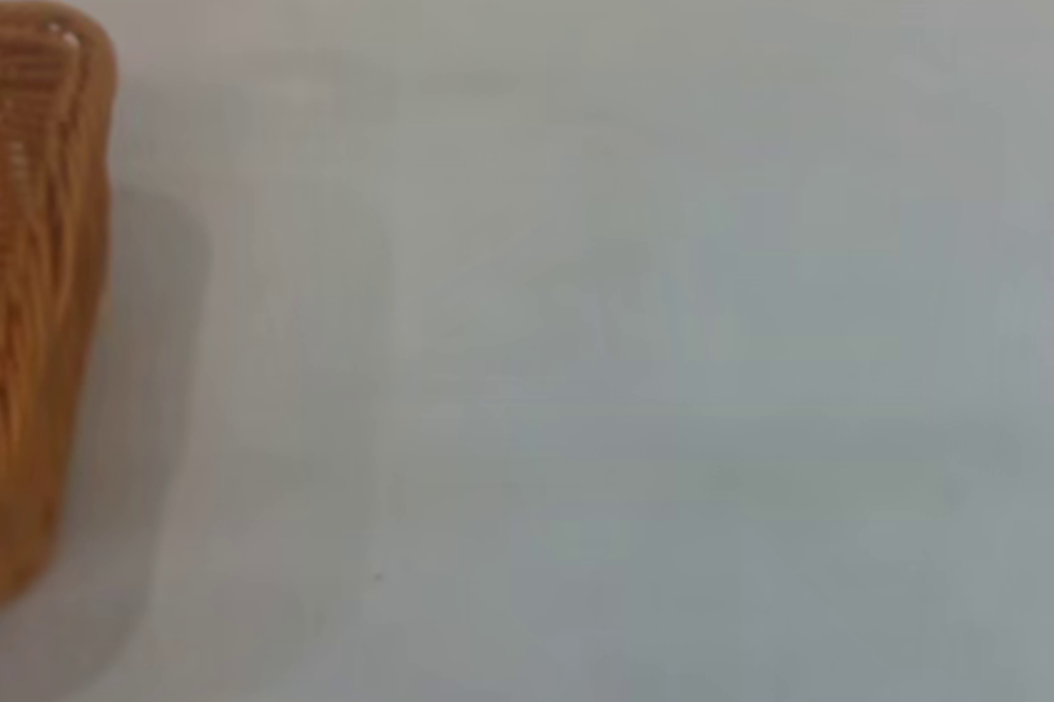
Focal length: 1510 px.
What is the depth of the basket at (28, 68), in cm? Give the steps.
True size ≈ 17.9 cm
Opposite edges: (29, 3), (29, 583)
Size in the image = 583 − 3 = 580 px
Distance = focal length × true size ÷ size in the image = 1510 × 17.9 ÷ 580 = 46.6 cm
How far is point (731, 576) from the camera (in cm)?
47.4
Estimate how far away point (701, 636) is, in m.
0.46
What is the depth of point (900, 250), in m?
0.55
